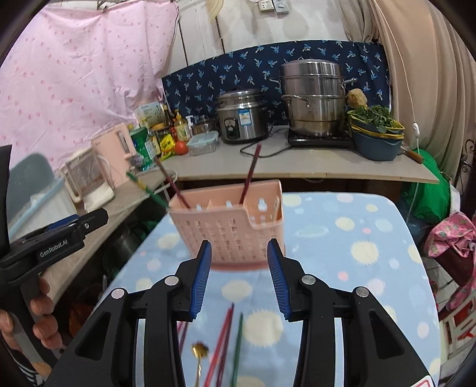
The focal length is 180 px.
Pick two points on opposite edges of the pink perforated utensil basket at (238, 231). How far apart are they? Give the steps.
Real size ≈ 15.8 cm
Opposite edges: (223, 185), (233, 269)
Size in pixels = √((233 − 223)² + (269 − 185)²) = 85 px
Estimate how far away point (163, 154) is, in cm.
93.0
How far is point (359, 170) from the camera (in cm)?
50.6
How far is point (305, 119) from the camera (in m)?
0.653
